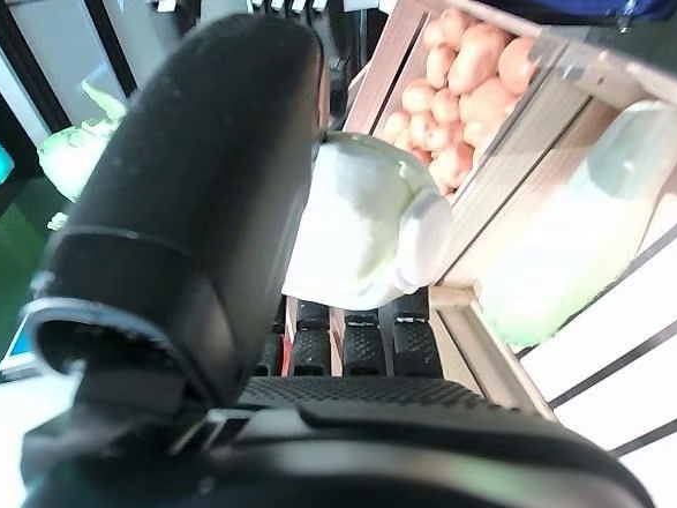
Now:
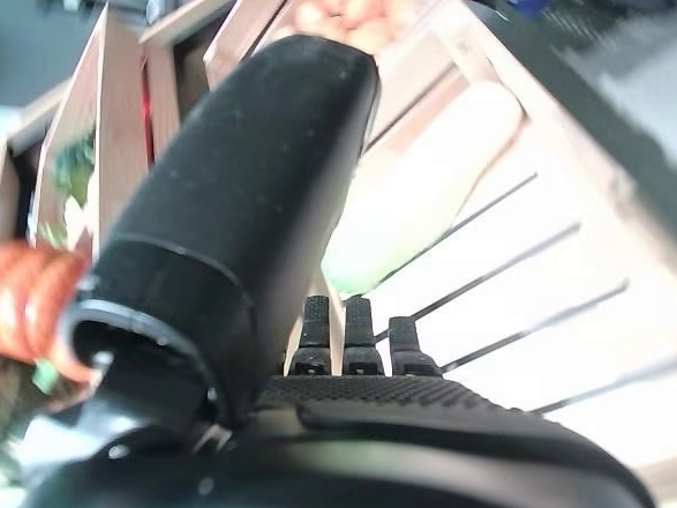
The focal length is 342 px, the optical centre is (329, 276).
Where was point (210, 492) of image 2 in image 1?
on the gripper
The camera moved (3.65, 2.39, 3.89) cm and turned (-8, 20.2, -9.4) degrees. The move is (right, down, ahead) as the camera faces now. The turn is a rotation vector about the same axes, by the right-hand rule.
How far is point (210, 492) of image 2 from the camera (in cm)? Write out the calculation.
Same point in image 1: it moves with the camera, so can't triangulate
Depth: about 4.5 cm
